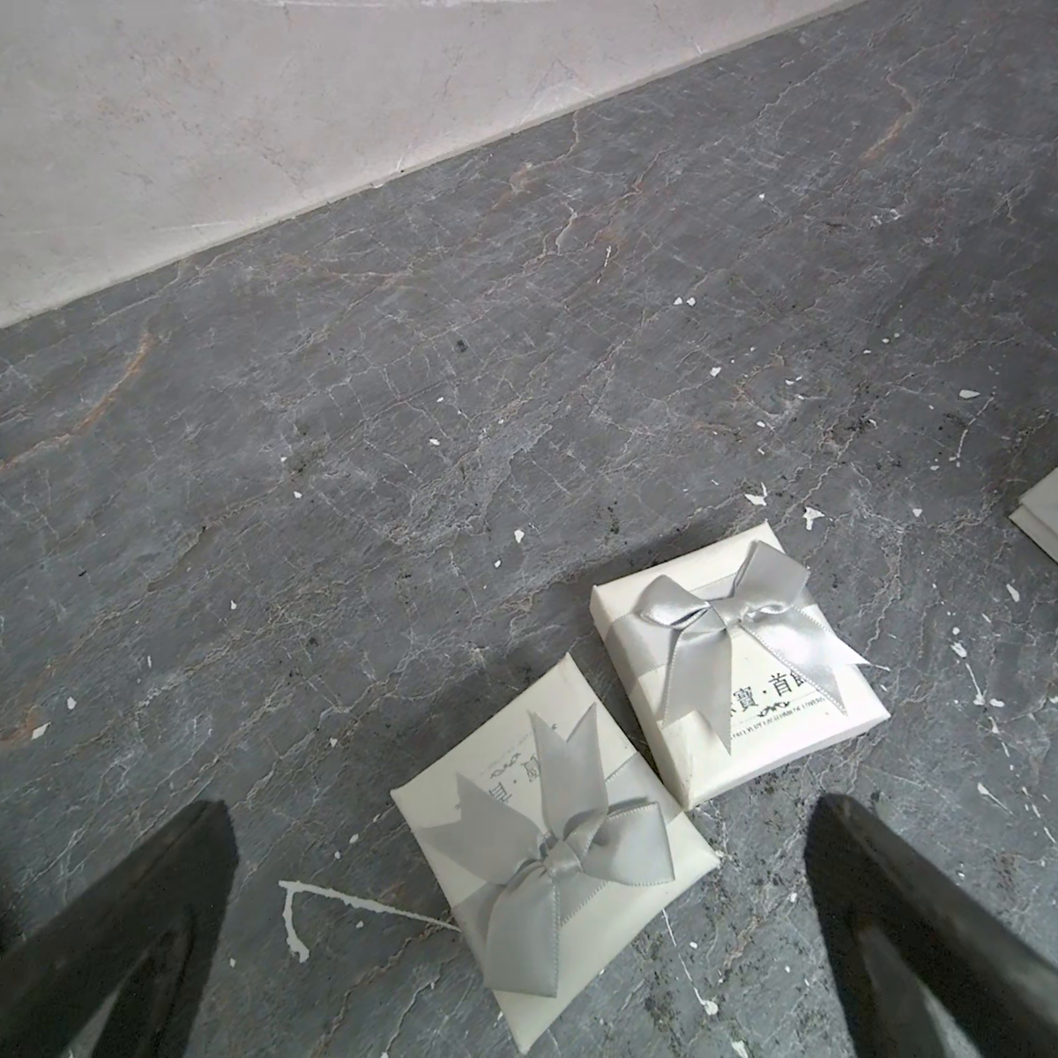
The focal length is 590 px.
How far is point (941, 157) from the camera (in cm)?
39.3
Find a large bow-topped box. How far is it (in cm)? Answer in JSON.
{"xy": [558, 839], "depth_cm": 17.7}
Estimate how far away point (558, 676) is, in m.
0.206
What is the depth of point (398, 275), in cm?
37.9
